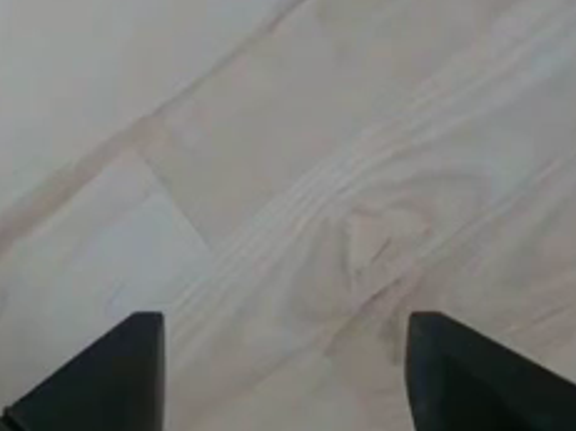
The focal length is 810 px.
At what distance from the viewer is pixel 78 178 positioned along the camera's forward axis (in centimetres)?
28.6

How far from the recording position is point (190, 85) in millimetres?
282

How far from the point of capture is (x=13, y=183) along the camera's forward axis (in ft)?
0.951

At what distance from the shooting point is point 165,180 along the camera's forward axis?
0.282 metres

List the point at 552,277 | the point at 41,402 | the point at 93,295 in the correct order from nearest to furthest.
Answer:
1. the point at 41,402
2. the point at 552,277
3. the point at 93,295

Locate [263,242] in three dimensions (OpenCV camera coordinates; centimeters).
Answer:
(-0.9, 0.9, 27.5)

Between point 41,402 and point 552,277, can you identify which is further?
point 552,277

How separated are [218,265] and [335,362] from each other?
5.1cm

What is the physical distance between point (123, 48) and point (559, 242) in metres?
0.162

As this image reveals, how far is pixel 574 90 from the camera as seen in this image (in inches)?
10.39

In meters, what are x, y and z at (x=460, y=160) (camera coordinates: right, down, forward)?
(0.055, -0.018, 0.268)

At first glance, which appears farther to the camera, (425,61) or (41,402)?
(425,61)

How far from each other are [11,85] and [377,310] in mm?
155

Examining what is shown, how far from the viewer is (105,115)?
0.286 meters

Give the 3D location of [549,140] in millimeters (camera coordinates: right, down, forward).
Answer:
(82, -24, 264)

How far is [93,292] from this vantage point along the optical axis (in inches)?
11.14

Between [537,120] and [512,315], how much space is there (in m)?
0.062

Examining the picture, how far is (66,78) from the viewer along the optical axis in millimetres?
289

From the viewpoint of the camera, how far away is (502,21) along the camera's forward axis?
0.880ft

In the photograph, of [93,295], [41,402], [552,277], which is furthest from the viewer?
[93,295]

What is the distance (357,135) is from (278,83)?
3.3 centimetres

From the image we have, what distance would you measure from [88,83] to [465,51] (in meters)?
0.131
